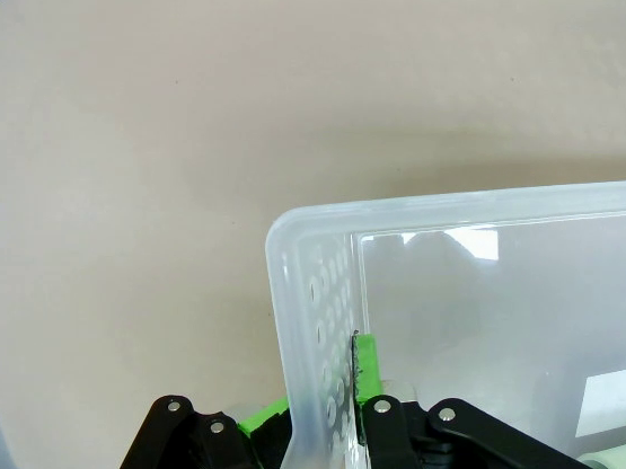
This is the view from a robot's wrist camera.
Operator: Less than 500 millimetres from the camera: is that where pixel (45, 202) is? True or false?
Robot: True
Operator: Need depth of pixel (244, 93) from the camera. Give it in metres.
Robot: Around 0.212 metres
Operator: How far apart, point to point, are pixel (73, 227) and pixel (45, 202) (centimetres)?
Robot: Around 3.4 centimetres
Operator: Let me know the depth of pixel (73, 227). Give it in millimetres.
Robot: Around 242 millimetres
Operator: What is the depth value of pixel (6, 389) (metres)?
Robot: Around 0.279 metres
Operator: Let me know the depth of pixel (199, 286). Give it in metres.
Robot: Around 0.226 metres
